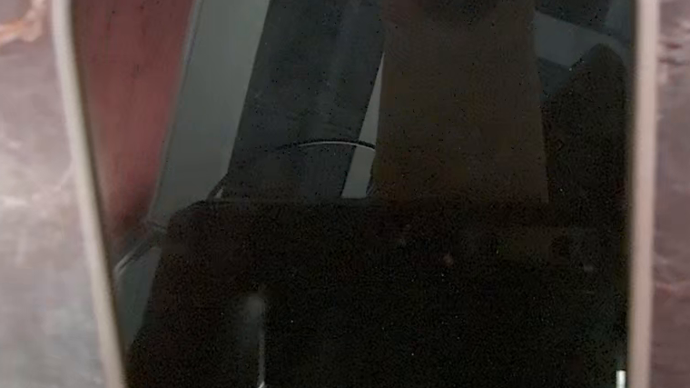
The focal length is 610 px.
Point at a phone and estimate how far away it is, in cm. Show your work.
Pixel: (362, 67)
Edge pixels: (92, 270), (650, 265)
Size in pixels = sqrt((650 - 92)^2 + (270 - 265)^2) = 558 px
Physical size: about 7.7 cm
Depth = focal length * physical size / size in pixels = 610 * 7.7 / 558 = 8.4 cm
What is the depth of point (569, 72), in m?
0.08
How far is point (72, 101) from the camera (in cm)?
7.9
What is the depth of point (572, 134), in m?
0.08
